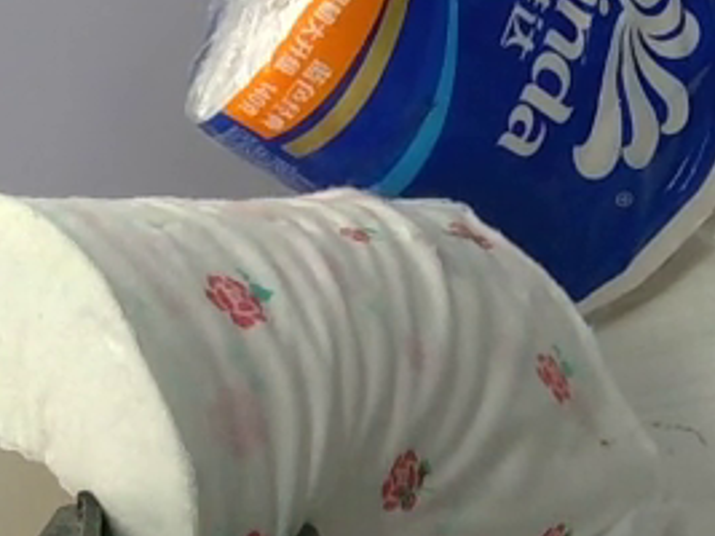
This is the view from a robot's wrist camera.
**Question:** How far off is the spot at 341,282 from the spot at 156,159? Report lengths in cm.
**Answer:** The spot at 156,159 and the spot at 341,282 sit about 36.5 cm from each other.

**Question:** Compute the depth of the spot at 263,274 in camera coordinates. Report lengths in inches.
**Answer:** From the lens, the spot at 263,274 is about 5.9 in away.

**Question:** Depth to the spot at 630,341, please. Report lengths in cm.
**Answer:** The depth of the spot at 630,341 is 25.8 cm.

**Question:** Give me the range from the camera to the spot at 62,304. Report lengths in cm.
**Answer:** The depth of the spot at 62,304 is 13.2 cm.

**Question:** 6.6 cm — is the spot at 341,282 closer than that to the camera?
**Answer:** No.

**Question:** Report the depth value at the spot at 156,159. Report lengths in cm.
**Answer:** The depth of the spot at 156,159 is 51.0 cm.

